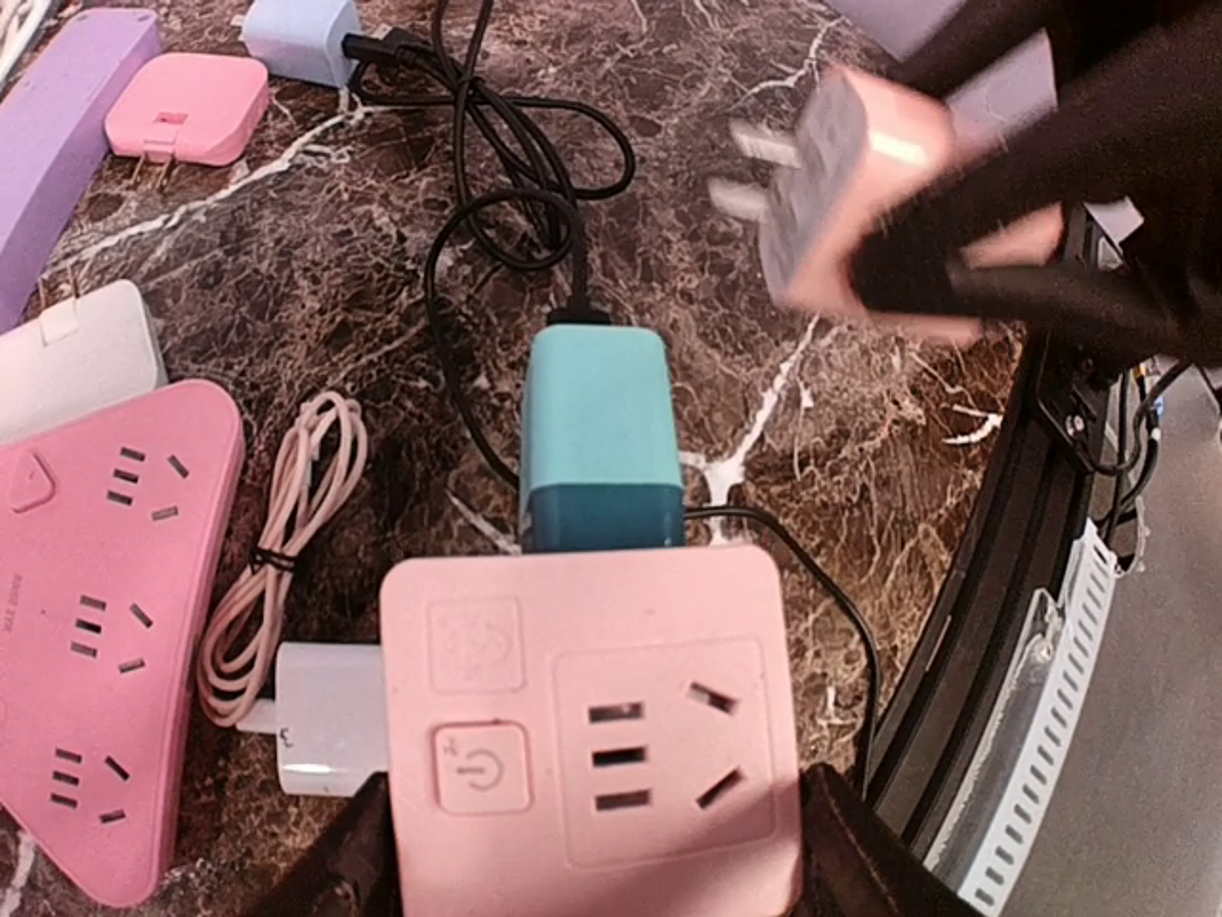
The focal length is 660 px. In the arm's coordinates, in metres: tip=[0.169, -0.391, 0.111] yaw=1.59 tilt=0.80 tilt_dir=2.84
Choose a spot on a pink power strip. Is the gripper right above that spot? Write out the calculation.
Pink power strip: pixel (592, 705)
Going straight down, the gripper lands at: (609, 808)
Gap right in the picture ≈ -0.007 m
Gap up in the picture ≈ 0.017 m
Picture right, in the arm's axes = (cos(yaw), sin(yaw)) = (cos(1.59), sin(1.59)) = (-0.019, 1.000)
Picture up, in the arm's axes = (-sin(yaw), cos(yaw)) = (-1.000, -0.019)
Move = gap right × picture right + gap up × picture up = -0.007 × (-0.019, 1.000) + 0.017 × (-1.000, -0.019) = (-0.017, -0.007) m
Target = tip + move = (0.169, -0.391) + (-0.017, -0.007) = (0.152, -0.398) m
Length of the move = √((-0.017)² + (-0.007)²) = 0.018 m
Lined up (within 0.02 m)? 0.018 < 0.02, so yes
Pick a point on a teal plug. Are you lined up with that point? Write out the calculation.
Teal plug: pixel (600, 440)
Going straight down, the gripper lands at: (609, 808)
Gap right in the picture ≈ -0.001 m
Gap up in the picture ≈ 0.061 m
Picture right, in the arm's axes = (cos(yaw), sin(yaw)) = (cos(1.59), sin(1.59)) = (-0.019, 1.000)
Picture up, in the arm's axes = (-sin(yaw), cos(yaw)) = (-1.000, -0.019)
Move = gap right × picture right + gap up × picture up = -0.001 × (-0.019, 1.000) + 0.061 × (-1.000, -0.019) = (-0.061, -0.002) m
Target = tip + move = (0.169, -0.391) + (-0.061, -0.002) = (0.108, -0.393) m
Length of the move = √((-0.061)² + (-0.002)²) = 0.061 m
Lined up (within 0.02 m)? 0.061 ≥ 0.02, so no
